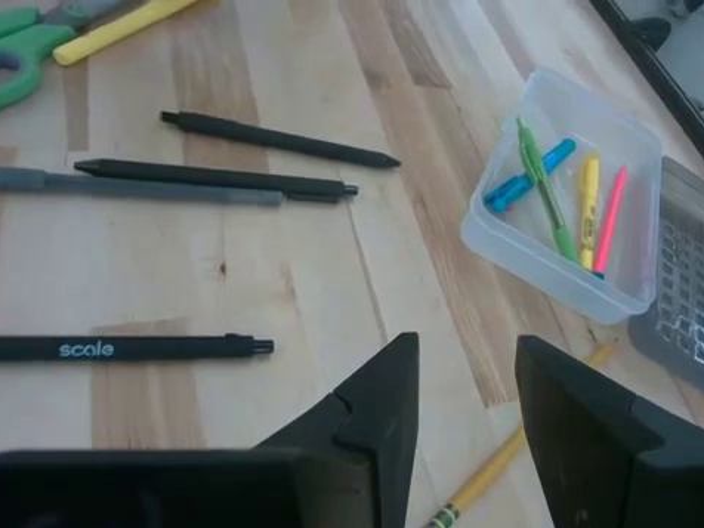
Q1. Reading the photo row by row from the top, which of the pink marker at (608,227) or the yellow pencil at (484,479) would you reach first?
A1. the pink marker

Q2. Which border of the image, right or left, is farther from the pink marker at (608,227)?
A2. left

Q3. If the box drawn around the pink marker at (608,227) is expanded until it covers the yellow pencil at (484,479) too, which vertical edge of the box stays where it was, the left or right one?
A3. right

Q4. If this photo were mirrored left-to-right, would the blue pen at (513,190) appear on the right or left of the yellow highlighter at (76,53)?
A4. left

Q5. Which way does the yellow highlighter at (76,53) slide in the picture if it's pulled toward the yellow pencil at (484,479), right or left?
A5. right

Q6. If the photo is trimmed a little at a time from the top, which of the pink marker at (608,227) or the yellow pencil at (484,479) gets cut off first?
A6. the pink marker

